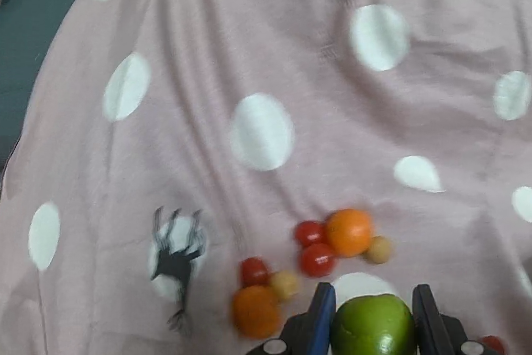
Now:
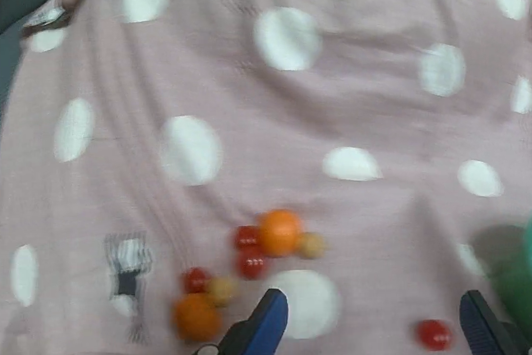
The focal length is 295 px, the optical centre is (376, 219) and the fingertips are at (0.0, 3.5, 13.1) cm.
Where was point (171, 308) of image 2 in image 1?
[223, 299]
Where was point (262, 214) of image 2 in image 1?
[332, 211]
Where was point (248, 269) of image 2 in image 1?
[313, 267]
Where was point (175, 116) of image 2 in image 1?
[250, 93]
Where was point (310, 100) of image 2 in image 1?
[388, 103]
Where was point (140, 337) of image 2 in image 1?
[182, 326]
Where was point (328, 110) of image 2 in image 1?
[405, 116]
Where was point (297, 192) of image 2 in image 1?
[366, 193]
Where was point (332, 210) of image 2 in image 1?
[399, 217]
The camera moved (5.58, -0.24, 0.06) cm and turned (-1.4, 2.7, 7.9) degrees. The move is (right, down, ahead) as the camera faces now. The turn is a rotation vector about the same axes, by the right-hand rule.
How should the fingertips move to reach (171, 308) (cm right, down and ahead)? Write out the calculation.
Same point in image 1: (223, 299)
Lens distortion: too large to triangulate
Depth by eye ~ 18.4 cm
Right of the camera ~ -16.3 cm
Down from the camera ~ 7.1 cm
Offset = (right, down, depth) - fingertips = (-16.3, 7.1, 18.4) - (0.0, 3.5, 13.1) = (-16.3, 3.6, 5.3) cm
Would the fingertips close on that exact spot? no
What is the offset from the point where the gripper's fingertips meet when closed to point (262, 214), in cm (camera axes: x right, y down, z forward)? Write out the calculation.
Same point in image 1: (332, 211)
Lens distortion: too large to triangulate
Depth by eye ~ 28.0 cm
Right of the camera ~ -11.5 cm
Down from the camera ~ -0.5 cm
Offset = (right, down, depth) - fingertips = (-11.5, -0.5, 28.0) - (0.0, 3.5, 13.1) = (-11.5, -4.0, 14.9) cm
Would the fingertips close on that exact spot? no
